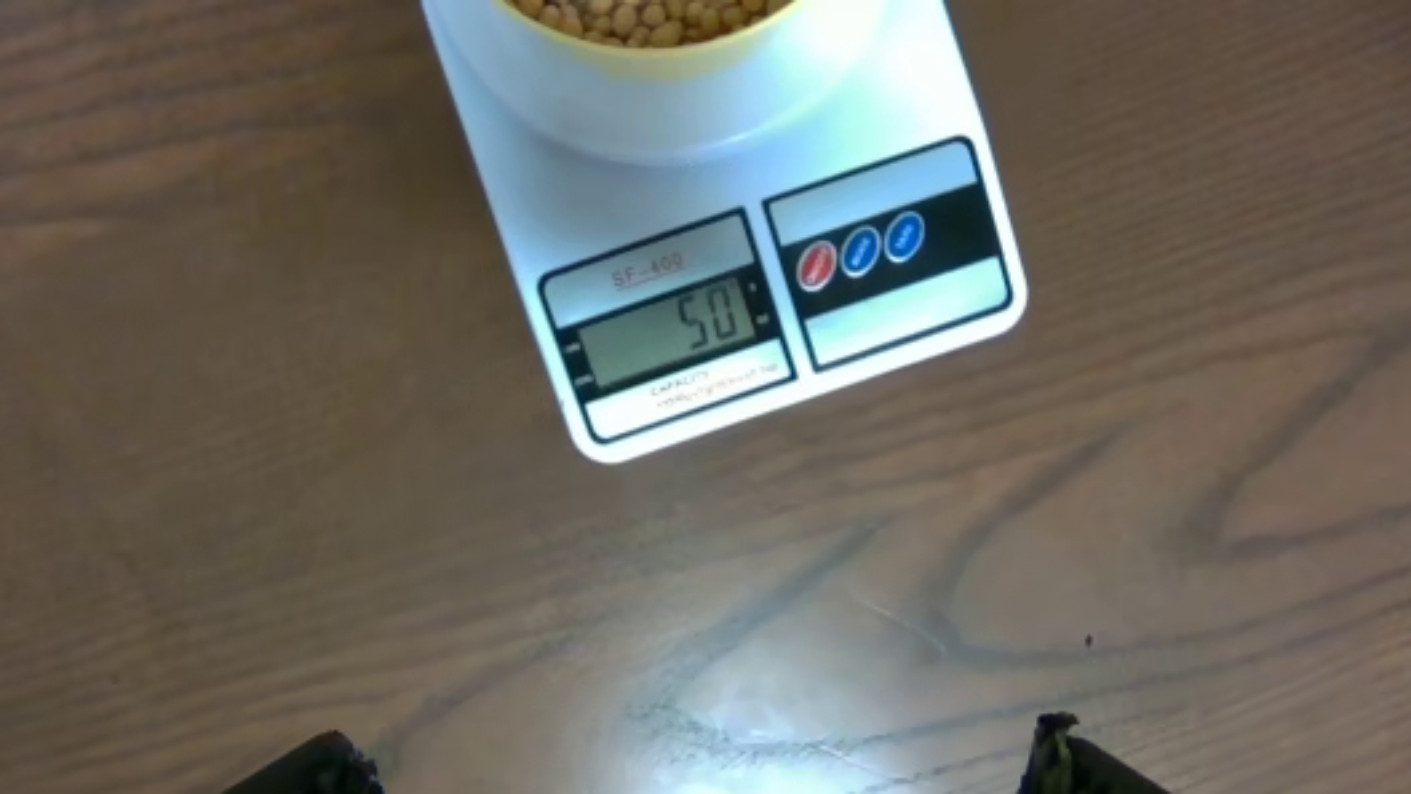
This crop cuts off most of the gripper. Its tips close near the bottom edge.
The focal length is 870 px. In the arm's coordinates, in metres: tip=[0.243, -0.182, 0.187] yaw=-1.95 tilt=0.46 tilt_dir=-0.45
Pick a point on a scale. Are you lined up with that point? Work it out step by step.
Scale: at (722, 298)
Spot straight below the gripper: (678, 583)
Error right in the picture ~ 0.013 m
Error up in the picture ~ 0.091 m
Picture right, in the arm's axes = (cos(yaw), sin(yaw)) = (cos(-1.95), sin(-1.95)) = (-0.370, -0.929)
Picture up, in the arm's axes = (-sin(yaw), cos(yaw)) = (0.929, -0.370)
Move = error right * picture right + error up * picture up = 0.013 * (-0.370, -0.929) + 0.091 * (0.929, -0.370) = (0.080, -0.046) m
New position = tip + move = (0.243, -0.182) + (0.080, -0.046) = (0.323, -0.228) m
Distance to move = sqrt(0.080**2 + (-0.046)**2) = 0.092 m
Lined up (within 0.02 m)? 0.092 >= 0.02, so no
